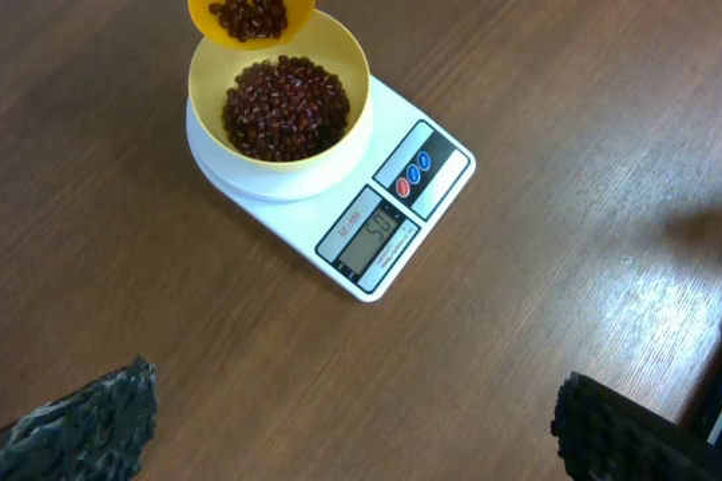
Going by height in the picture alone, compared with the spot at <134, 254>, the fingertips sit lower.
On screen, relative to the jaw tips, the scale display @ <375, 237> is higher.
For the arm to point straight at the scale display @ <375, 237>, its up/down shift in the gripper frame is 2.9 inches down.
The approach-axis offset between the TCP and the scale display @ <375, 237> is 9.2 inches.
